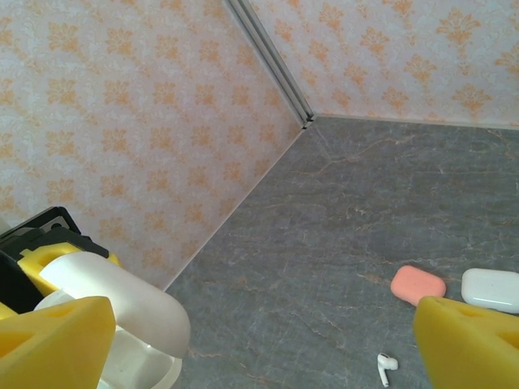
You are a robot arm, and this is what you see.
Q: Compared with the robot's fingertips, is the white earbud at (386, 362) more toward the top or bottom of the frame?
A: bottom
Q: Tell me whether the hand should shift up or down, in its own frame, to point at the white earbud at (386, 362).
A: down
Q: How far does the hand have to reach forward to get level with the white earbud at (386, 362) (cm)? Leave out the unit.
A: 16.8
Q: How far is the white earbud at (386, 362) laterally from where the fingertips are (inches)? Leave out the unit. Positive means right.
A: 5.5
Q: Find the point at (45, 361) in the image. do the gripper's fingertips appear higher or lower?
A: higher
